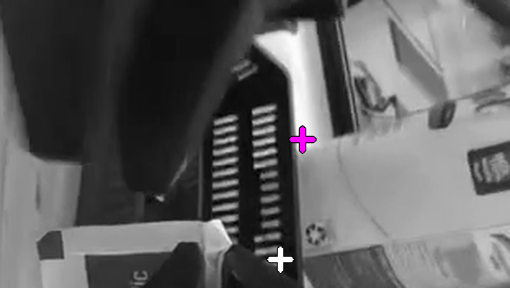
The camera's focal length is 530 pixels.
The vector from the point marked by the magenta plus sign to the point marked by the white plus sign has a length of 19 centimeters.
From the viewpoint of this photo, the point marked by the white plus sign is 26 centimeters away.
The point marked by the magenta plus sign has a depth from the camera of 44 centimeters.
